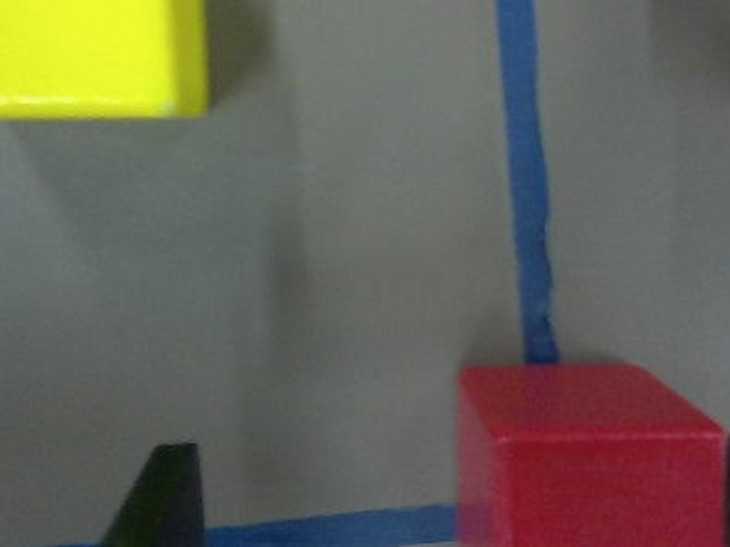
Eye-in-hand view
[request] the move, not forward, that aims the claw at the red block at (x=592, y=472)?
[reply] right by 28 mm, then down by 8 mm
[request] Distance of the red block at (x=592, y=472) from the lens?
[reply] 173 mm
